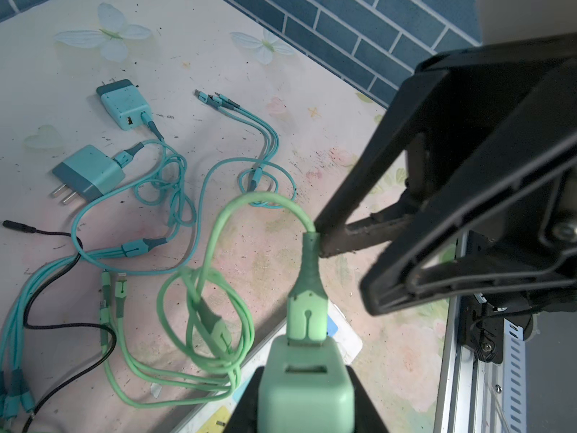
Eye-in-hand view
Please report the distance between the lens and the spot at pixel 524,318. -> The depth is 0.355 metres.
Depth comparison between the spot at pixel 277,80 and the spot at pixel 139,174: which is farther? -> That's the spot at pixel 277,80.
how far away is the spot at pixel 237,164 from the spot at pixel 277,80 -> Looks like 0.187 metres.
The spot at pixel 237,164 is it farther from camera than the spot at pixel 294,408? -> yep
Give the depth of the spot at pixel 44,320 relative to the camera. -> Its depth is about 0.231 metres.
